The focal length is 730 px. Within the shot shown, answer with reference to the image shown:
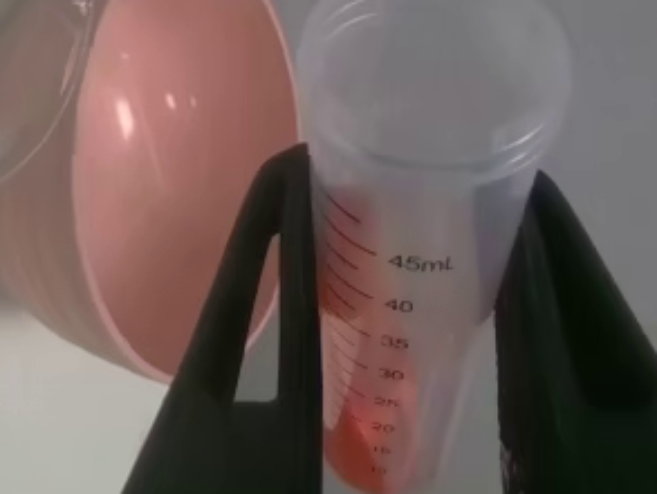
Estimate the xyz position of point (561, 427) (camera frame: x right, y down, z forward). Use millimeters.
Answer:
(24, 19, 77)

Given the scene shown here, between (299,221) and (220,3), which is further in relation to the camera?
(220,3)

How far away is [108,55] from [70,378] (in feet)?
0.421

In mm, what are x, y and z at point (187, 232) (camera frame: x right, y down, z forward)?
(-59, -6, 305)

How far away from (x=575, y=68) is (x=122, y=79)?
0.187 m

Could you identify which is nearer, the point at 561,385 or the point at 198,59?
the point at 561,385

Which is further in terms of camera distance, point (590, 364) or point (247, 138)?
point (247, 138)

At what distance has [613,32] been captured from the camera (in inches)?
11.50

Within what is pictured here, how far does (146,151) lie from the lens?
28.9cm

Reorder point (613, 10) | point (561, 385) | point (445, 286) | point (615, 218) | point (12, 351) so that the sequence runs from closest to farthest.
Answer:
point (561, 385)
point (445, 286)
point (12, 351)
point (613, 10)
point (615, 218)

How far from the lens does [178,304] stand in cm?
28.9

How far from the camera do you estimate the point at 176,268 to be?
29.9cm

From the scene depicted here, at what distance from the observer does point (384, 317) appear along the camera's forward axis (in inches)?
4.47

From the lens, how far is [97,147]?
0.269 metres

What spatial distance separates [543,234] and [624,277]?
0.997 feet

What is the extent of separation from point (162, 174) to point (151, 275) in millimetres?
41

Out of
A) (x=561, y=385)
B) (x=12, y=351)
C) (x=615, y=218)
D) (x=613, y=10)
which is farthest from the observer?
(x=615, y=218)

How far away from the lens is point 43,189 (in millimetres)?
186

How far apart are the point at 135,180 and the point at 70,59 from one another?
0.362 feet

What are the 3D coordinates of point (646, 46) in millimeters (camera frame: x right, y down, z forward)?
(131, -83, 292)

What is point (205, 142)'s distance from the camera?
302mm

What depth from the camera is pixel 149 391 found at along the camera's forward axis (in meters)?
0.347
